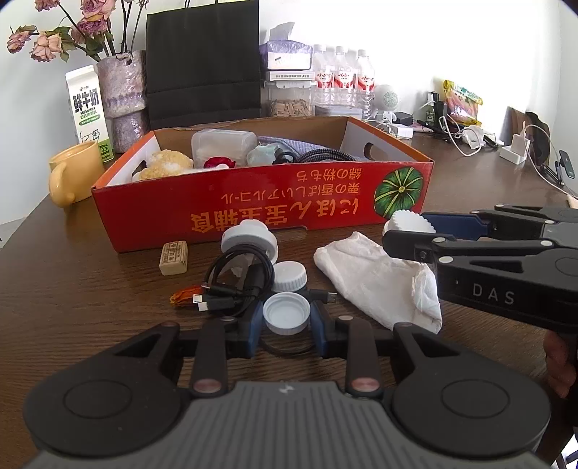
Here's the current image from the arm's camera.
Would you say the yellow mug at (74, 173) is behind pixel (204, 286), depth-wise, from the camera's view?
yes
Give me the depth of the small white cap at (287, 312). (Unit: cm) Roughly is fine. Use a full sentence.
The camera sees the small white cap at (287, 312) at a depth of 14 cm.
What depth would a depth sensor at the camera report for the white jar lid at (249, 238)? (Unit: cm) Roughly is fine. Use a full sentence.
Seen from the camera, the white jar lid at (249, 238) lies at a depth of 18 cm.
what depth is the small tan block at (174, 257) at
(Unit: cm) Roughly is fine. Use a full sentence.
The distance from the camera to the small tan block at (174, 257) comes out to 21 cm.
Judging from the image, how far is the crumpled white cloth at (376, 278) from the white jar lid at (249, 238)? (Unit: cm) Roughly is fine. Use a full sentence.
The Euclidean distance from the crumpled white cloth at (376, 278) to the white jar lid at (249, 238) measures 10 cm.
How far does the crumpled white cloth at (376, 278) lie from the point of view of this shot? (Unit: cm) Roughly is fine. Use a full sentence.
The crumpled white cloth at (376, 278) appears at a camera distance of 19 cm.
